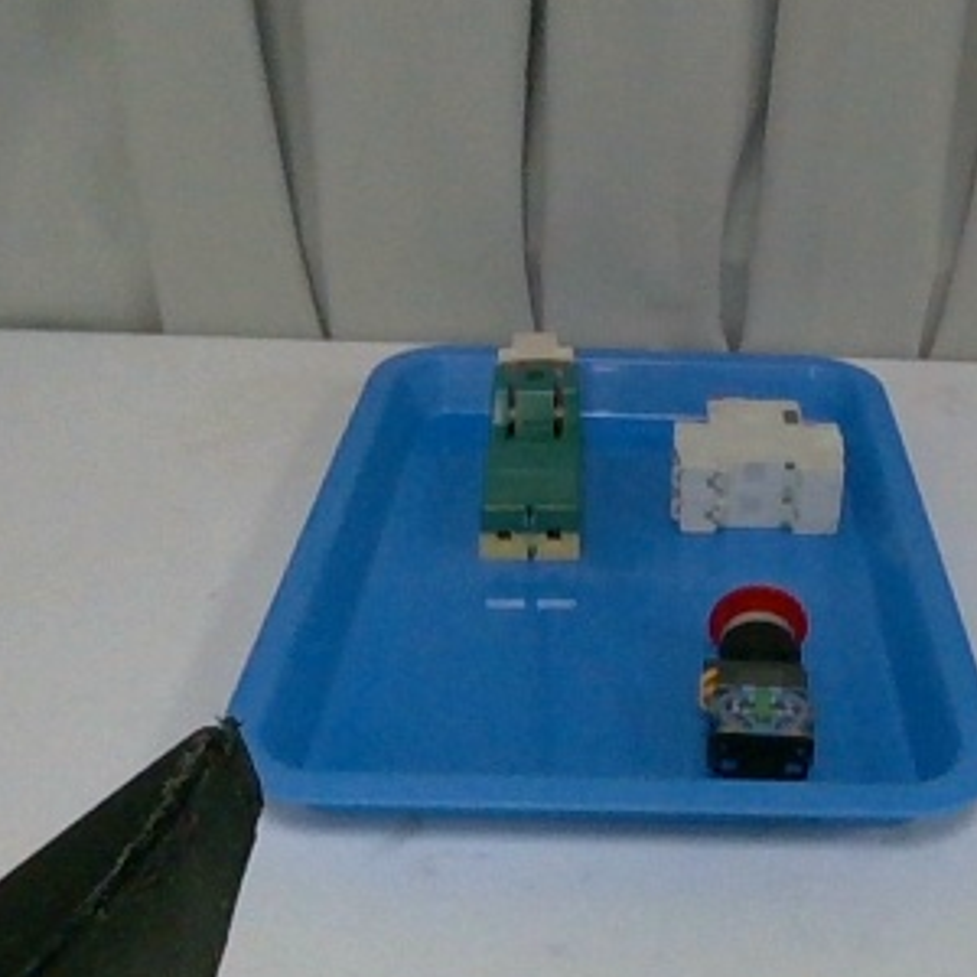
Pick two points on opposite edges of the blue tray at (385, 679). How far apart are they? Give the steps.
Actual size: about 26.0 cm
Opposite edges: (284, 579), (951, 592)
Size in the image = sqrt((951 - 284)^2 + (592 - 579)^2) = 667 px
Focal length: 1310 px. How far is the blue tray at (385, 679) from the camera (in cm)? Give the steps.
Depth = focal length * actual size / size in the image = 1310 * 26.0 / 667 = 51.1 cm
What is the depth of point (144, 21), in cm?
63.4
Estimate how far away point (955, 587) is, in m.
0.563
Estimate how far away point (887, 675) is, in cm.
50.8
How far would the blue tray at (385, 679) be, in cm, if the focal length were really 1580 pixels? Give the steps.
Depth = focal length * actual size / size in the image = 1580 * 26.0 / 667 = 61.6 cm
